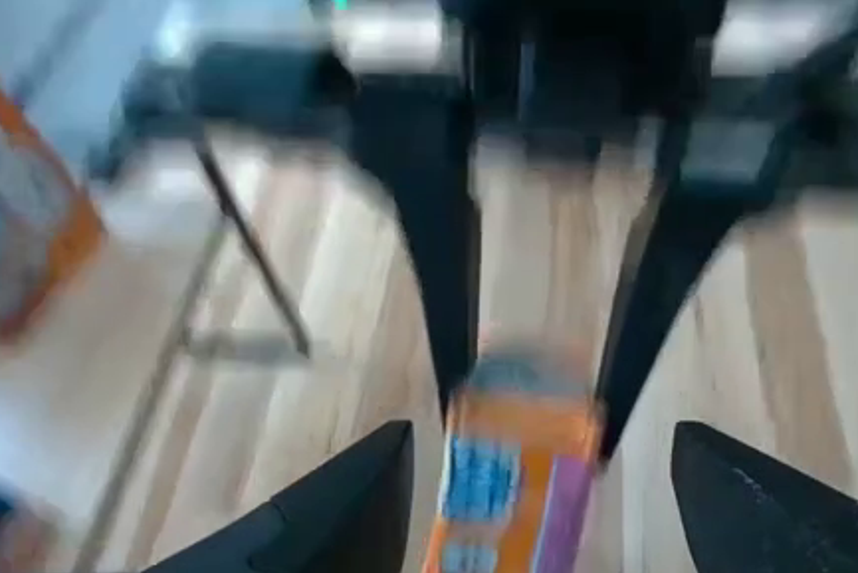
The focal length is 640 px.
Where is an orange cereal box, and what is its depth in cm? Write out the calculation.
Position in the image: (522, 441)
Edges: (440, 491), (583, 521)
Span in pixels = √((583 - 440)² + (521 - 491)²) = 146 px
True span ≈ 3.5 cm
Distance = focal length × true span / span in pixels = 640 × 3.5 / 146 = 15.3 cm
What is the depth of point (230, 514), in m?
0.377
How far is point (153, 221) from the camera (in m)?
0.301
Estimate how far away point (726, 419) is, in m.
0.391
